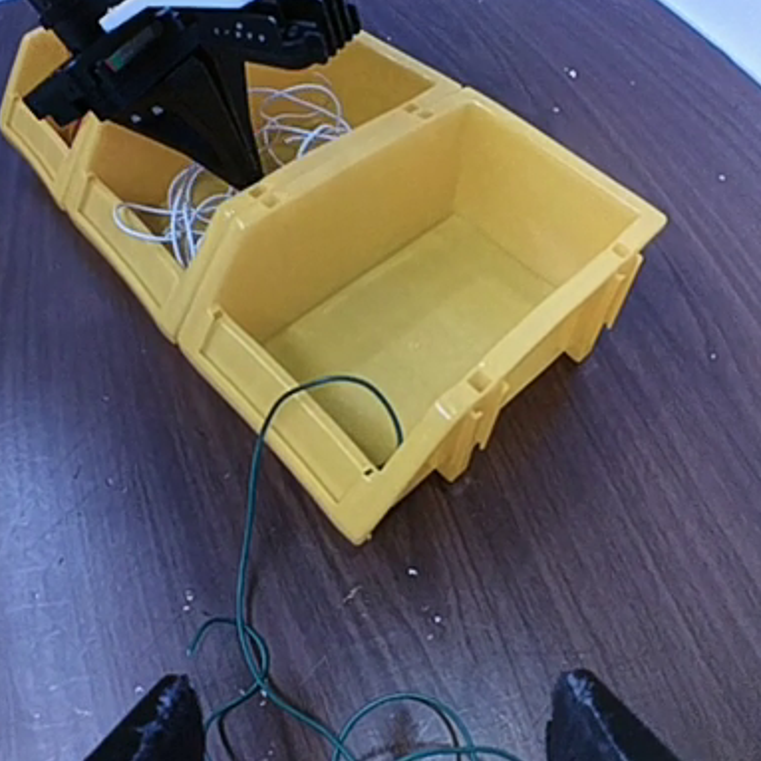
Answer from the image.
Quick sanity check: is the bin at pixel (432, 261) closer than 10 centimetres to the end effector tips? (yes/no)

No.

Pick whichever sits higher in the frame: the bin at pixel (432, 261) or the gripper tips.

The bin at pixel (432, 261).

